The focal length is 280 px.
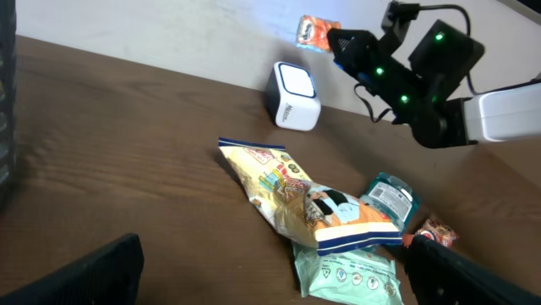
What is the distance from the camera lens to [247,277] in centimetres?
25.8

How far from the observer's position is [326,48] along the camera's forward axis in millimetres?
482

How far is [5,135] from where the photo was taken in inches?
7.46

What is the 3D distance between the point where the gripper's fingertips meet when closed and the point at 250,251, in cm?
20.0

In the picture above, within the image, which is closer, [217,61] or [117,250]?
[117,250]

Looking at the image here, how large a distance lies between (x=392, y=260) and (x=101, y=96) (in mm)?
451

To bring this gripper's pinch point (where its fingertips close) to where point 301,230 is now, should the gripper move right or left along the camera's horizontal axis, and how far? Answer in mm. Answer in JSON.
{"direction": "right", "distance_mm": 27}

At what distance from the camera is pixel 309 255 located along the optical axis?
0.272 metres

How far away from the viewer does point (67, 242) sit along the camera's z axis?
0.739ft

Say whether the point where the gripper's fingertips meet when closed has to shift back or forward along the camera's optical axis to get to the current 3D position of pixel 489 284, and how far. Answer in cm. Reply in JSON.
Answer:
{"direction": "back", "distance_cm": 3.4}

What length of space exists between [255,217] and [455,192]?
0.466m

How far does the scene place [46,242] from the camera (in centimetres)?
22.0

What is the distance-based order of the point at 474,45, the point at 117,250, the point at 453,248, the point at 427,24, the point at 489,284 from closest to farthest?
the point at 489,284, the point at 117,250, the point at 474,45, the point at 453,248, the point at 427,24

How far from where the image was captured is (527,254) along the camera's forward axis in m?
0.470

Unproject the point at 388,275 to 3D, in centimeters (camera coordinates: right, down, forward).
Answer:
(11.8, 12.4, 27.7)

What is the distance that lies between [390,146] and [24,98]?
2.155 ft

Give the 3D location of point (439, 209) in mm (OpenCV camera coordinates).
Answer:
(297, 101, 486)

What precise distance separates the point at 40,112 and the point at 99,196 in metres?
0.158

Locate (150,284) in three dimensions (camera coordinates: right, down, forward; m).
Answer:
(-0.100, 0.108, 0.224)

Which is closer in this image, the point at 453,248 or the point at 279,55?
the point at 453,248

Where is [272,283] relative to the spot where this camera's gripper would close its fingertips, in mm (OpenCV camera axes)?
(1, 91, 167)

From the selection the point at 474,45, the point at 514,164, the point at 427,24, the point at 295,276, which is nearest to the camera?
the point at 295,276

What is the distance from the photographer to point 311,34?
478 mm

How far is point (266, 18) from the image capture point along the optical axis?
53.6 cm

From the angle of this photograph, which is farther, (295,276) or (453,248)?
(453,248)

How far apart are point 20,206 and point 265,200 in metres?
0.229

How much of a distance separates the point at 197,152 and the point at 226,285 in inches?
7.48
